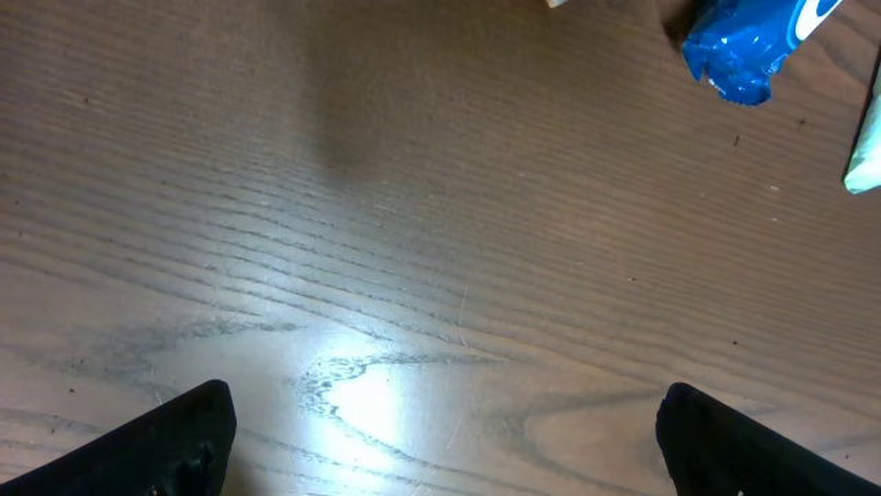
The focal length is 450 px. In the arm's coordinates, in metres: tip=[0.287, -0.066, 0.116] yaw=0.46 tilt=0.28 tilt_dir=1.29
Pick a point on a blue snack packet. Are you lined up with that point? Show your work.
Blue snack packet: at (748, 32)
Going straight down, the gripper lands at: (392, 254)
Gap right in the picture ≈ 0.141 m
Gap up in the picture ≈ 0.098 m
Picture right, in the arm's axes = (cos(yaw), sin(yaw)) = (cos(0.46), sin(0.46)) = (0.896, 0.444)
Picture up, in the arm's axes = (-sin(yaw), cos(yaw)) = (-0.444, 0.896)
Move = gap right × picture right + gap up × picture up = 0.141 × (0.896, 0.444) + 0.098 × (-0.444, 0.896) = (0.083, 0.150) m
New position = tip + move = (0.287, -0.066) + (0.083, 0.150) = (0.370, 0.084) m
Length of the move = √(0.083² + 0.150²) = 0.171 m
Lined up (within 0.02 m)? 0.171 ≥ 0.02, so no
